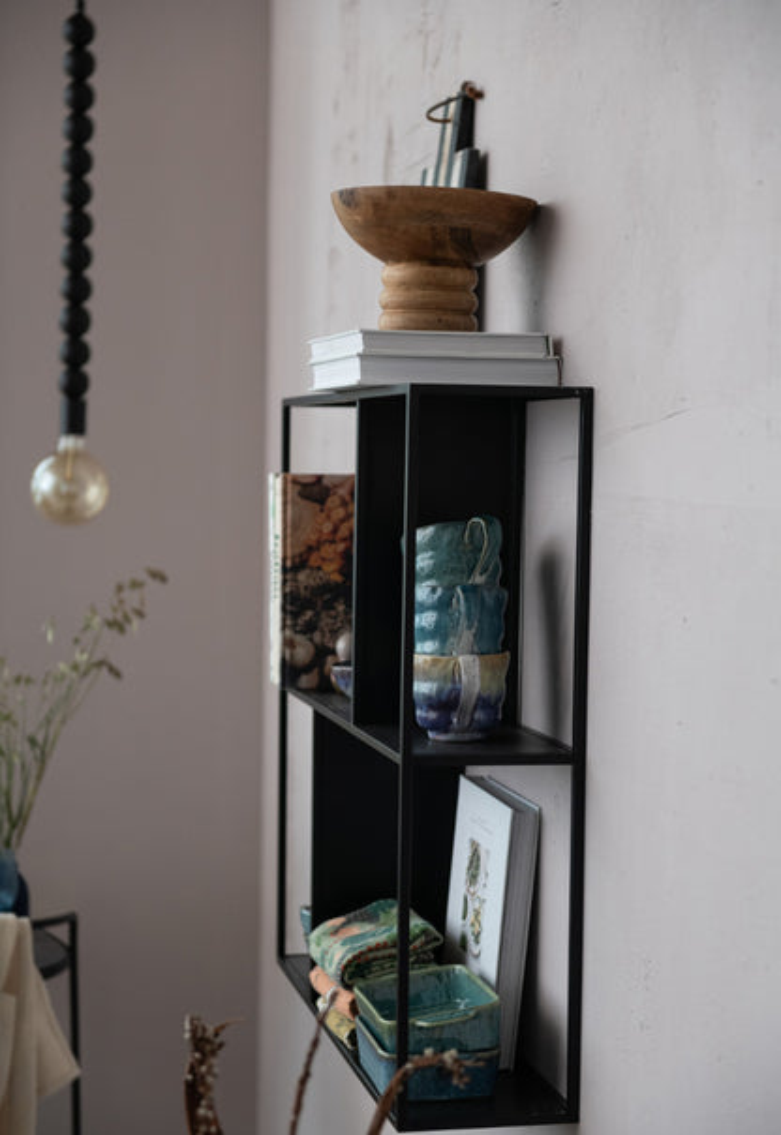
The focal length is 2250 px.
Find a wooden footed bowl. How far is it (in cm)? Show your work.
Location: (430, 246)
Endpoints: (353, 239), (507, 246)
Size in the image = √((507 − 353)² + (246 − 239)²) = 154 px
Physical size ≈ 14.5 cm
Depth = focal length × physical size ÷ size in the image = 2250 × 14.5 ÷ 154 = 211.9 cm
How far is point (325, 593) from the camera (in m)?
2.416
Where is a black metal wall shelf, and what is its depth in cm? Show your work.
Location: (380, 723)
Endpoints: (430, 1128), (436, 385)
Size in the image = √((436 − 430)² + (1128 − 385)²) = 743 px
Physical size ≈ 72.5 cm
Depth = focal length × physical size ÷ size in the image = 2250 × 72.5 ÷ 743 = 219.5 cm
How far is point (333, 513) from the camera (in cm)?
240.7
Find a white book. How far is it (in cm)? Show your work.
Location: (494, 893)
Endpoints: (487, 777), (502, 1066)
Size in the image = √((502 − 487)² + (1066 − 777)²) = 289 px
Physical size ≈ 28.0 cm
Depth = focal length × physical size ÷ size in the image = 2250 × 28.0 ÷ 289 = 218.0 cm
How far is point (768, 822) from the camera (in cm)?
174.0
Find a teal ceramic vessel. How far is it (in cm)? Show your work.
Location: (434, 1010)
Endpoints: (357, 1002), (498, 1015)
Size in the image = √((498 − 357)² + (1015 − 1002)²) = 142 px
Physical size ≈ 13.3 cm
Depth = focal length × physical size ÷ size in the image = 2250 × 13.3 ÷ 142 = 210.7 cm
